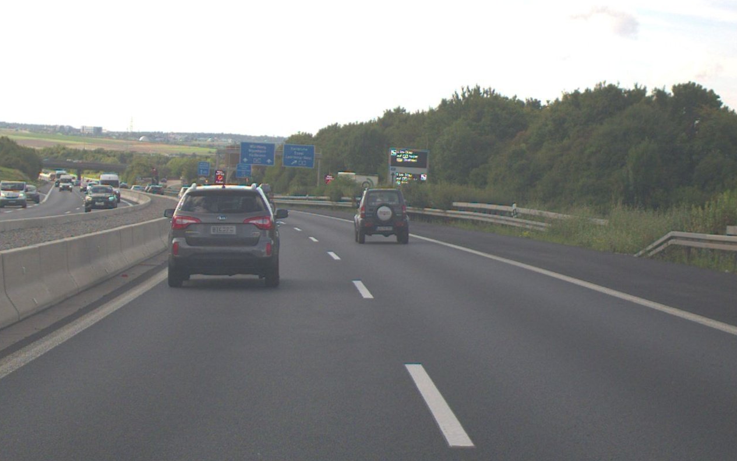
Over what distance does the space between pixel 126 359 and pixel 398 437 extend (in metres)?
6.17

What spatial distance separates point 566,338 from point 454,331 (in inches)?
61.3

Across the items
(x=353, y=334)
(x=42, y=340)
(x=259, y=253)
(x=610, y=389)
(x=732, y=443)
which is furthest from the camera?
(x=259, y=253)

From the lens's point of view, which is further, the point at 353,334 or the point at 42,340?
the point at 353,334

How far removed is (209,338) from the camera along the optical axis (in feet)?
69.8

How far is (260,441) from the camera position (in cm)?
1235

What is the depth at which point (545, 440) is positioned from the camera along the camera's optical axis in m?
12.6

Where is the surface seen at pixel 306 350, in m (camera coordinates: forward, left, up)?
(19.58, 0.61, -1.17)

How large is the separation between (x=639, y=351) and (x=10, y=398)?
7.09 metres

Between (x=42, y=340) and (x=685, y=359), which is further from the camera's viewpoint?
(x=42, y=340)

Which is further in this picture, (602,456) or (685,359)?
(685,359)

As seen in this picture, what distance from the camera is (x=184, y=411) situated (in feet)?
46.3

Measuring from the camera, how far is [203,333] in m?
22.1

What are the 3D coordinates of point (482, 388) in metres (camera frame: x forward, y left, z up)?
(16.01, -0.91, -1.26)

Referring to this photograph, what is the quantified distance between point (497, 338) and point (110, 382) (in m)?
6.33

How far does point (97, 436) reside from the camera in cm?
1260

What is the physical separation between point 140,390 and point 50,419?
2137 millimetres

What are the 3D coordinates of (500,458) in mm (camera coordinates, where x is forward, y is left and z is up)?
(11867, -781, -1342)

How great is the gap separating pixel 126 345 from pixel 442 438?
7944 millimetres

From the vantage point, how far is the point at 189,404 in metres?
14.3

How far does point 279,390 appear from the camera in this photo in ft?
50.7

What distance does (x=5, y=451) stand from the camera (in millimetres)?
11897

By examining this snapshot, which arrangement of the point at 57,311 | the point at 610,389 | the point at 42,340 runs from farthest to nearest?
the point at 57,311, the point at 42,340, the point at 610,389
